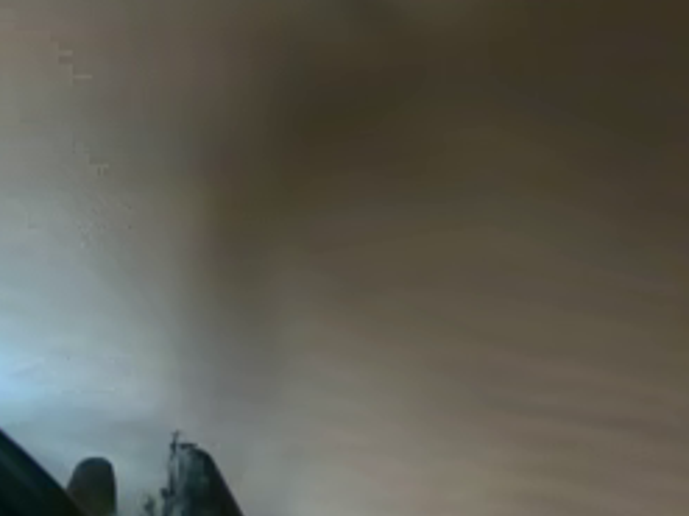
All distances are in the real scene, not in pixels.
> Can you measure the point at (500, 269) to the point at (341, 163)?
1.3 inches
> I'd like the distance from the camera to the point at (645, 37).
6.9 inches
> Where along the depth axis is the point at (500, 269), counting from the camera?
6.8 inches
